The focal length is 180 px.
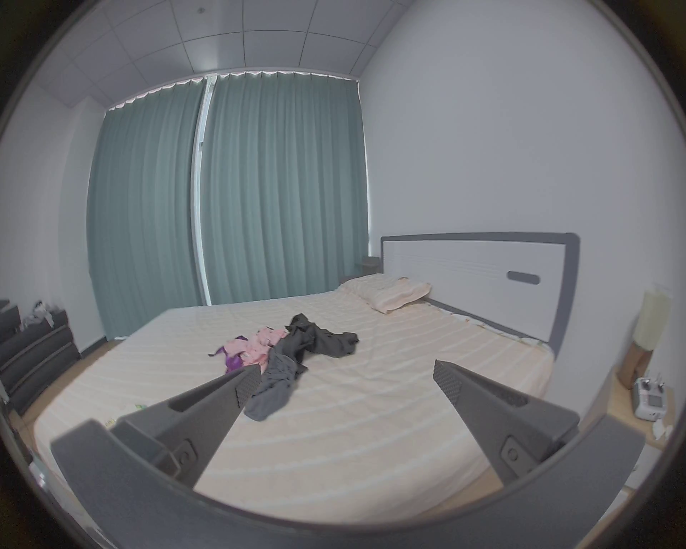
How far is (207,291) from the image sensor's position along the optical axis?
1.57m

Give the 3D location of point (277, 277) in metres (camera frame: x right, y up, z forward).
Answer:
(-0.662, -0.029, 1.834)

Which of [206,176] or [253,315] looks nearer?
[253,315]

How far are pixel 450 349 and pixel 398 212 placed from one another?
1.20 m

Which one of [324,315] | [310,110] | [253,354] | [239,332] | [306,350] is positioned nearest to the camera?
[253,354]

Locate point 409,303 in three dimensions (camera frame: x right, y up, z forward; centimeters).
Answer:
(45.8, -19.5, 121.9)

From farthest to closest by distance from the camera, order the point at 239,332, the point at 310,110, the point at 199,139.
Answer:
the point at 310,110 > the point at 199,139 > the point at 239,332

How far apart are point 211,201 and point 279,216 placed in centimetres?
68.7

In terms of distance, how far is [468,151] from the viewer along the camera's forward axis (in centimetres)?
79.2

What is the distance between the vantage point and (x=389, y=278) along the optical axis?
1.53m

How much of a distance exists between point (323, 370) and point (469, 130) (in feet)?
4.57

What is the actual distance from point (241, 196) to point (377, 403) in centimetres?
189.9

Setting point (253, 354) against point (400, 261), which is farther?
point (400, 261)

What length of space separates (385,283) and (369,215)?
954 millimetres

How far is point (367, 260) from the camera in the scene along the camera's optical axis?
2042 mm

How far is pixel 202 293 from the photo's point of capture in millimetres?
1550

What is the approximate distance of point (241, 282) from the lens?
5.582 ft

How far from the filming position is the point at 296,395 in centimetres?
47.9

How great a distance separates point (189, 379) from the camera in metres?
0.49

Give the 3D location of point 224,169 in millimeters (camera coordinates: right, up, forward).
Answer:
(-1138, 1016, 1441)

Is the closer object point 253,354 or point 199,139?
point 253,354

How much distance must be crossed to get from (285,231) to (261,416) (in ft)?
5.44

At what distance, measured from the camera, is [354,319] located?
3.342 feet
